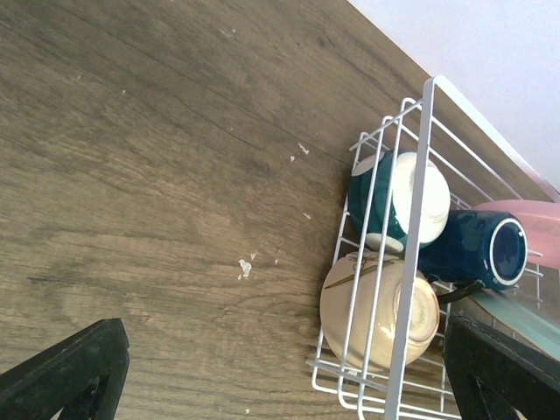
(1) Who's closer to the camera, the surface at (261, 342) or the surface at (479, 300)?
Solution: The nearer one is the surface at (261, 342).
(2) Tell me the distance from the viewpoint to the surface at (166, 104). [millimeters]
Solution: It's roughly 281 mm from the lens.
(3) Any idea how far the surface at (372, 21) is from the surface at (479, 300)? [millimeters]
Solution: It comes to 383 mm.
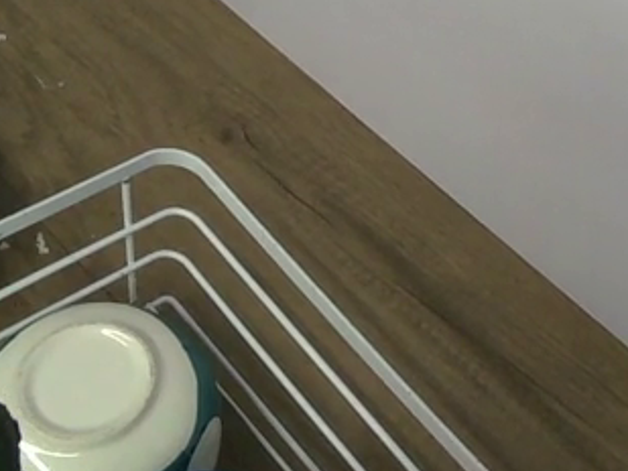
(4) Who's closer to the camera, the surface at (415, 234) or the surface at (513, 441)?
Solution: The nearer one is the surface at (513, 441).
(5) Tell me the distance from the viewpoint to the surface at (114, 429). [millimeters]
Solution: It's roughly 338 mm from the lens.
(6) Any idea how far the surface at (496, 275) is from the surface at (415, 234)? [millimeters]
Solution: It comes to 60 mm.
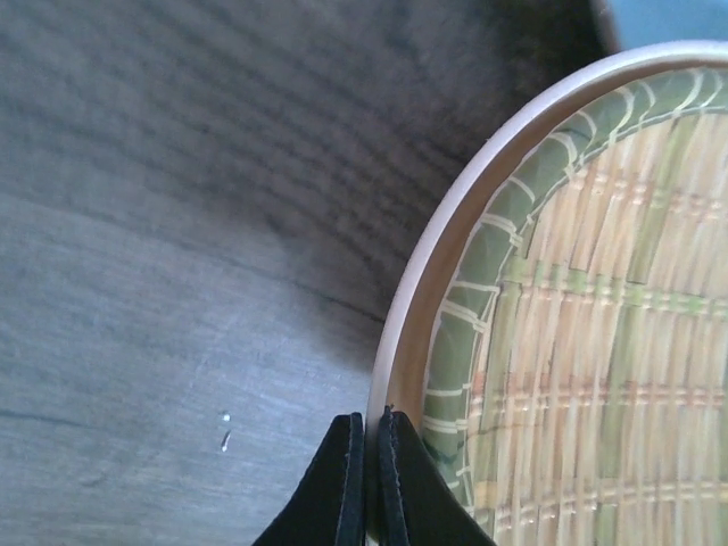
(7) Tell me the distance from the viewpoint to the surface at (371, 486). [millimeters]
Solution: It's roughly 80 mm from the lens.
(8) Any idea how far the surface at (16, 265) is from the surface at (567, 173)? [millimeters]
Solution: It comes to 138 mm.
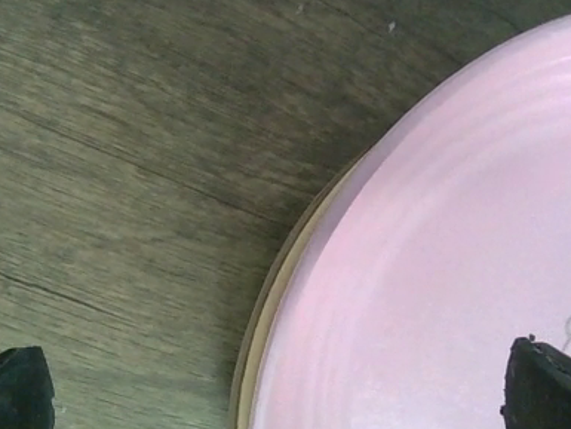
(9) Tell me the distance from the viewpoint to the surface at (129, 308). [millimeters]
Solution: It's roughly 176 mm from the lens.
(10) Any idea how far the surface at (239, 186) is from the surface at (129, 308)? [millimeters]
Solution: It comes to 49 mm.
